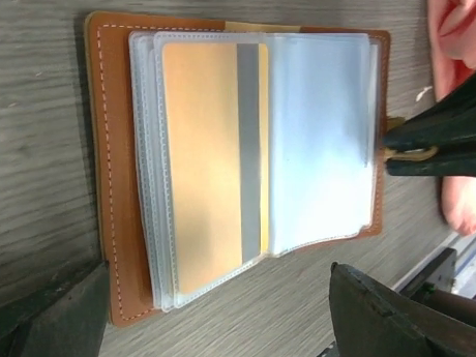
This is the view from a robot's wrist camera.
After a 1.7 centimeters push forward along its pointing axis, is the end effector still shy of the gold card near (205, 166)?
Yes.
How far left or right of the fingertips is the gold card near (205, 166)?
Left 0.4 centimeters.
